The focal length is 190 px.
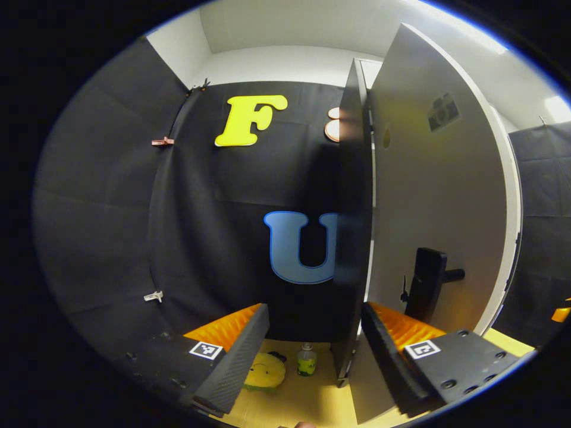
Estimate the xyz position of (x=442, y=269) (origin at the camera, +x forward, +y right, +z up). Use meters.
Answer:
(0.090, 0.103, -0.043)

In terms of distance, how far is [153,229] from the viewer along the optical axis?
0.632 m

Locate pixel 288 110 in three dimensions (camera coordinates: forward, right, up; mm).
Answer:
(706, -2, 505)

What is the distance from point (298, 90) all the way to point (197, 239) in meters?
0.856

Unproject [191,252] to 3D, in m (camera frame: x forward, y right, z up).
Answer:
(0.673, -0.377, -0.170)

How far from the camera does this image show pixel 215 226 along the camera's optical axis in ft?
2.235

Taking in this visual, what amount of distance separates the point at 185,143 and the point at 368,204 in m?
0.774

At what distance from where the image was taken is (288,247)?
65.9 cm

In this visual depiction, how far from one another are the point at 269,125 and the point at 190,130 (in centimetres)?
36.8

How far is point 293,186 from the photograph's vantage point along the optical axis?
0.679m

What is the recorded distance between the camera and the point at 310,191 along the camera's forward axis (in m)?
0.673

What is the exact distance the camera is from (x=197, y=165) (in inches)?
27.31

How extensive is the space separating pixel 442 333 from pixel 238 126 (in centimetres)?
86.5

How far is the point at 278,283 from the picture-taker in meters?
0.657

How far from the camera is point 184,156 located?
68.9cm

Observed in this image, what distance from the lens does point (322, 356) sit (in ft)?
1.781

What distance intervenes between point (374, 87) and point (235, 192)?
1.921ft

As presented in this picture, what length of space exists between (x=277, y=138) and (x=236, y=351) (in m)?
0.749
